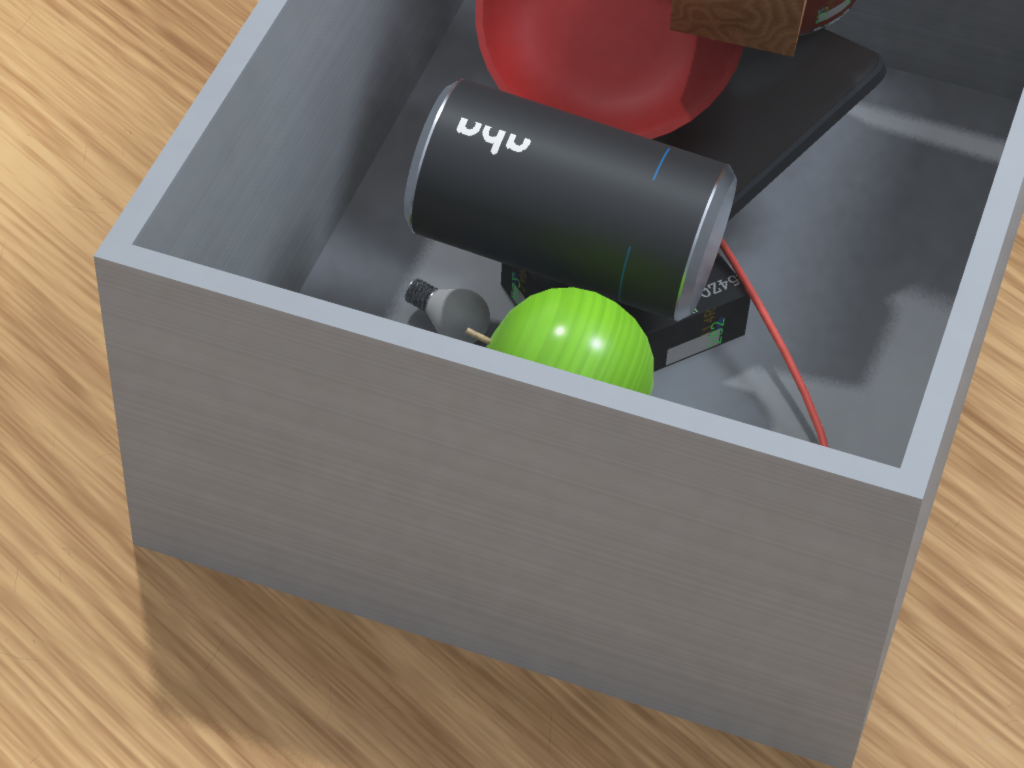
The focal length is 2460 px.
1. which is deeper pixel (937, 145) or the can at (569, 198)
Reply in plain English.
Comparing the can at (569, 198) and pixel (937, 145), the more distant object is pixel (937, 145).
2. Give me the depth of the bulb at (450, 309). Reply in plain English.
The bulb at (450, 309) lies at roughly 1.052 m from the camera.
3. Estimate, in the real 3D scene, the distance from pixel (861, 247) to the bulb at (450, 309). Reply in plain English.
distance from pixel (861, 247) to the bulb at (450, 309) is roughly 0.197 m
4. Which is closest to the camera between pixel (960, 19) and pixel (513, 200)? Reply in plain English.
Of the two, pixel (960, 19) and pixel (513, 200), the one nearest the camera is pixel (513, 200).
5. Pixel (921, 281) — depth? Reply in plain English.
Relative to the camera, pixel (921, 281) sits at a depth of 1.103 m.
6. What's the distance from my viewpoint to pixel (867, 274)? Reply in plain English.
Pixel (867, 274) has a depth from the camera of 1.105 m.
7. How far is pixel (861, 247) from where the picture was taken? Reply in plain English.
Looking through the camera, pixel (861, 247) is about 1.115 m away.
